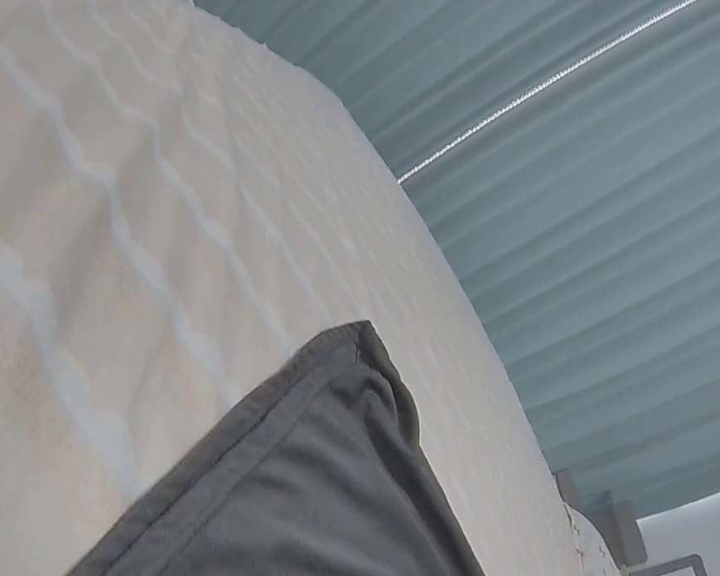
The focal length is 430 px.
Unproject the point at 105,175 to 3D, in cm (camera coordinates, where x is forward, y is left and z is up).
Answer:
(20.7, 12.8, 6.7)

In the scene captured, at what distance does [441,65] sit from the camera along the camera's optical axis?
155.3 cm

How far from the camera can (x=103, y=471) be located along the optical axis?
121mm

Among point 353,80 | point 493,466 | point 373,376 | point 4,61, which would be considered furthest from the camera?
point 353,80

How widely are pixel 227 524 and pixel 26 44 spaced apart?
0.314m

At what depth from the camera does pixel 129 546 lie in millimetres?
111

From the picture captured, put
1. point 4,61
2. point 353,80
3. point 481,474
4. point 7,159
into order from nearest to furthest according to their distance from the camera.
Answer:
point 7,159
point 4,61
point 481,474
point 353,80

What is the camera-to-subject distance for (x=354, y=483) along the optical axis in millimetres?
241

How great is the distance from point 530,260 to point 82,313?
1.648m

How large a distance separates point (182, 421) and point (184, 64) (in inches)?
15.90

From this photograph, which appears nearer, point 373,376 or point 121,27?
point 373,376

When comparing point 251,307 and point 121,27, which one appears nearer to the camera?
point 251,307

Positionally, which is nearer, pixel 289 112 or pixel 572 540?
pixel 289 112

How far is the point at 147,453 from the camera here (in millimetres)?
142

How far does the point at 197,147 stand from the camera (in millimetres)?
326

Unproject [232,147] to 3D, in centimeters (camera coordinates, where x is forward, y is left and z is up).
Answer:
(38.7, 10.8, 13.0)

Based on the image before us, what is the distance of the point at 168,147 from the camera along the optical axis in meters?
0.289

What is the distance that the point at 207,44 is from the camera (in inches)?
21.40

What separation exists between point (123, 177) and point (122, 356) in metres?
0.116

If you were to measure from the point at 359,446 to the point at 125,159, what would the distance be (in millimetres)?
226

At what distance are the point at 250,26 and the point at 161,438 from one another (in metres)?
1.912

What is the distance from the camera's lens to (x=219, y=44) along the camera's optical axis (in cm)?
60.1

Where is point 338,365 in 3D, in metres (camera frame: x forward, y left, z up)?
(0.298, 0.014, -0.052)
